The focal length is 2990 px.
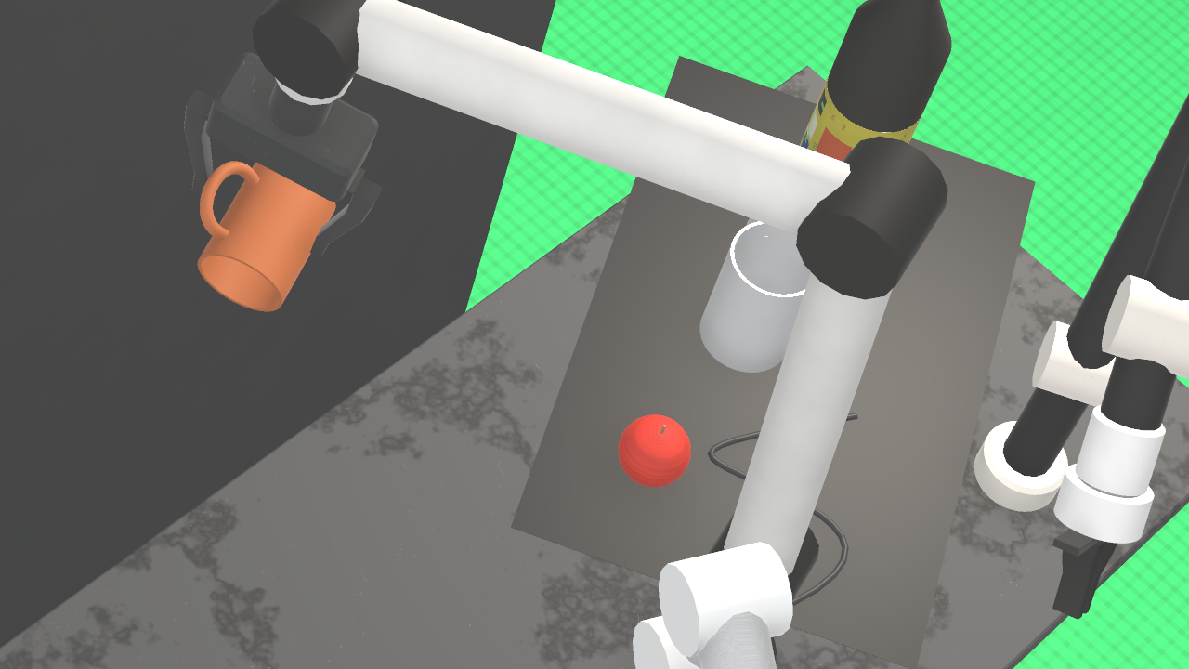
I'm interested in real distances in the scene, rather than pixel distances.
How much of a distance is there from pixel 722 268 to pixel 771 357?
0.304 ft

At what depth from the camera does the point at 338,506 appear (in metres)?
2.414

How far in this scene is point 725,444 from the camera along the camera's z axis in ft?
8.276

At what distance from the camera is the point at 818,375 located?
2043mm

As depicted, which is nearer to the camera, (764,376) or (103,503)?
(764,376)

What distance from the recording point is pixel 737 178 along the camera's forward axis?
6.358 ft

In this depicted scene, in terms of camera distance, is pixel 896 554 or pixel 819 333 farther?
pixel 896 554

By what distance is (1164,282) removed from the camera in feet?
6.790

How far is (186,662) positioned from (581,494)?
1.203 feet

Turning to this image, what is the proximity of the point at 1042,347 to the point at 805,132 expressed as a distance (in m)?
0.322

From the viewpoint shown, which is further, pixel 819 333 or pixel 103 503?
pixel 103 503

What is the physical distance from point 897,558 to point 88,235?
0.755 meters

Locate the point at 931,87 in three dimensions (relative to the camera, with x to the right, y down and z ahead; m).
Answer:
(0.286, -0.209, 2.535)

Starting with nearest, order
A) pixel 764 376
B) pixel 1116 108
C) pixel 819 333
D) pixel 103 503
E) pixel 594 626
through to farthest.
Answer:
pixel 819 333, pixel 594 626, pixel 764 376, pixel 103 503, pixel 1116 108

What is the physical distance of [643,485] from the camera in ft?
8.115

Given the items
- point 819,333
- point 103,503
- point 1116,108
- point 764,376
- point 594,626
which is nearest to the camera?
point 819,333

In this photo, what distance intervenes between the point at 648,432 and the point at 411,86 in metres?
0.556

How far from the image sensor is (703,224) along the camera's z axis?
104.84 inches

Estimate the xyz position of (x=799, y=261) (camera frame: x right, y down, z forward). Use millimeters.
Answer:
(175, -62, 2554)

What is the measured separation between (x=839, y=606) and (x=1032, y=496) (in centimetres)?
20.3

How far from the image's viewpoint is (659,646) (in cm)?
213.6

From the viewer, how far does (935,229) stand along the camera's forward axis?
106.89 inches

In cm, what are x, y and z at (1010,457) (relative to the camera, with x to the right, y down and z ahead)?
(35.2, 10.4, 252.8)
